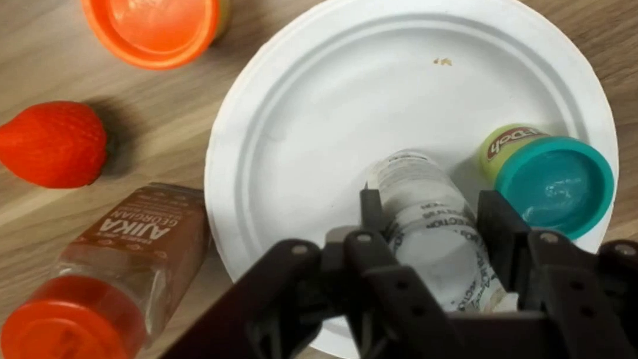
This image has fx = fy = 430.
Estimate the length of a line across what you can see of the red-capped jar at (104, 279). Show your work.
Physical size ≈ 5.1 cm
Opposite edges: (66, 247), (163, 329)
Size in the image = √((163 − 66)² + (329 − 247)²) = 127 px
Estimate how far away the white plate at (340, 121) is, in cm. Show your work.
Physical size ≈ 19.3 cm
Opposite edges: (206, 156), (586, 59)
Size in the image = √((586 − 206)² + (156 − 59)²) = 392 px
Depth = focal length × physical size ÷ size in the image = 430 × 19.3 ÷ 392 = 21.2 cm
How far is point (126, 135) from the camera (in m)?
0.238
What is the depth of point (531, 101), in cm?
22.9
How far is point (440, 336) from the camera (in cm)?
7.9
